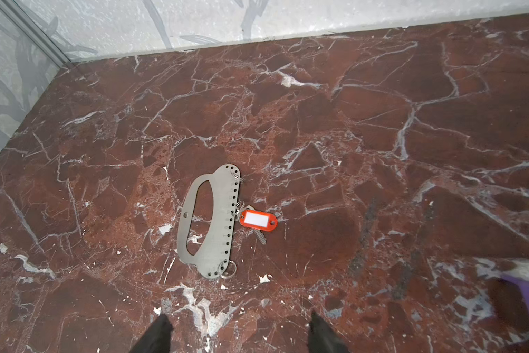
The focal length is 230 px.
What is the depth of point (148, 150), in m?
0.42
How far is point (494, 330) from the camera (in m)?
0.20
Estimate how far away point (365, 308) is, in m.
0.23
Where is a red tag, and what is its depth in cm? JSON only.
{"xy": [261, 221], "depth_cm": 29.6}
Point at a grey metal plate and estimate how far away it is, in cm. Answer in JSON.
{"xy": [211, 257], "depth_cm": 29.8}
